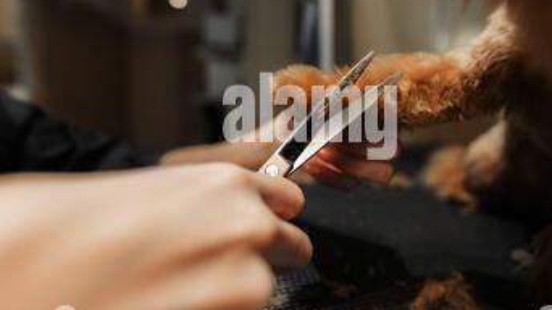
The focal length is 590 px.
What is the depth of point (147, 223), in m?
0.190
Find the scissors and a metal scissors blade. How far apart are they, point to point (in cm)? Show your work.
Scissors: at (336, 123), depth ≈ 29.1 cm
Metal scissors blade: at (305, 126), depth ≈ 29.2 cm
Difference across the image ≈ 1.5 cm
Depth difference = 29.2 - 29.1 = 0.1 cm
Straight-line distance = √(difference across the image² + depth difference²) = √(1.5² + 0.1²) = 1.5 cm
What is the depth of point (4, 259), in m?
0.178
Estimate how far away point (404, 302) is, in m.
0.319
